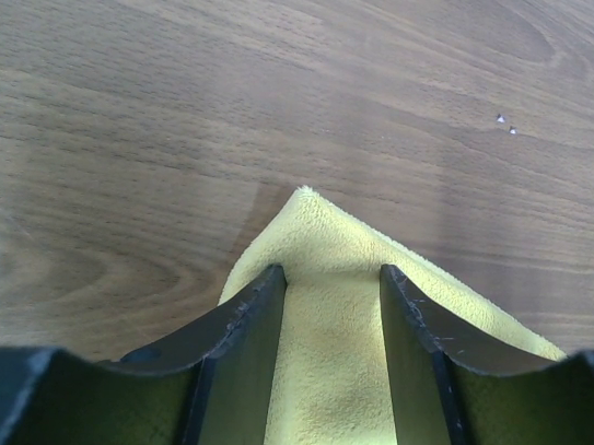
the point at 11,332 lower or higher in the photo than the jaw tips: lower
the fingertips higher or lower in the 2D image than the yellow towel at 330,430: higher
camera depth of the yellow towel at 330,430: 15.2 cm
